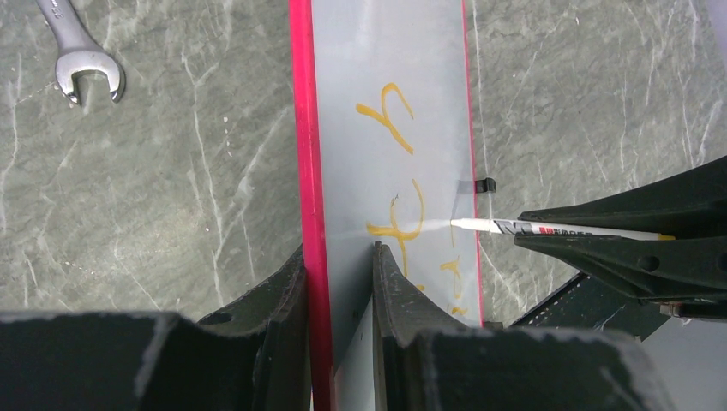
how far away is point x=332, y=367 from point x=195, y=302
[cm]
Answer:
23.6 cm
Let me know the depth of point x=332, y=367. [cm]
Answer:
11.1 cm
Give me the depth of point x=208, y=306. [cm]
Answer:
31.0 cm
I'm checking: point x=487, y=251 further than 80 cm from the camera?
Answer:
nope
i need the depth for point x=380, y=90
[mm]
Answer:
163 mm
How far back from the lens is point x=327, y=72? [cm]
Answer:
12.1 cm
